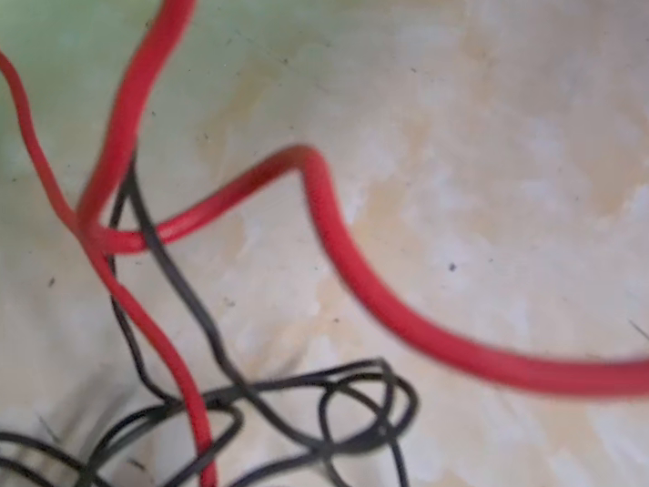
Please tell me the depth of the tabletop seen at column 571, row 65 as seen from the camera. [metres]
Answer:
0.254
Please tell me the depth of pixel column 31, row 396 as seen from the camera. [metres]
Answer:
0.126
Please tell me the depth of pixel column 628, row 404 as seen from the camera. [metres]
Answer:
0.183
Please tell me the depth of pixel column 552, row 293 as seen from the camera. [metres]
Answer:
0.194
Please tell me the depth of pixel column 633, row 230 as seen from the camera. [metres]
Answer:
0.217
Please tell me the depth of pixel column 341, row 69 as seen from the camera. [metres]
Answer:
0.215
